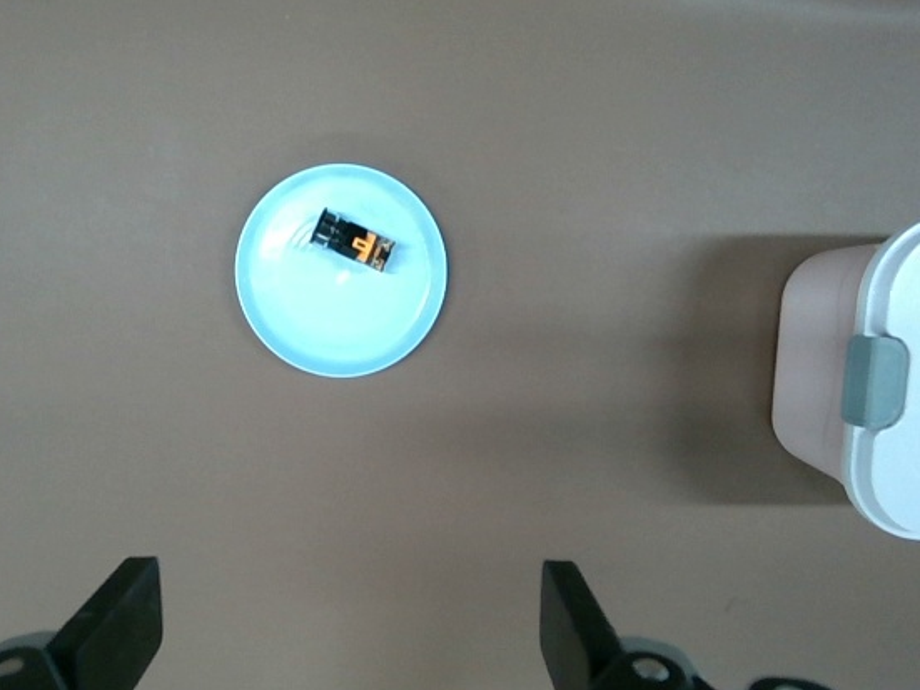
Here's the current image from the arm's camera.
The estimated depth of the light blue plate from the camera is 585mm.
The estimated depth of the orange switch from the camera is 544mm.
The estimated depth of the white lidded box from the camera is 451mm.
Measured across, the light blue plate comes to 188mm.
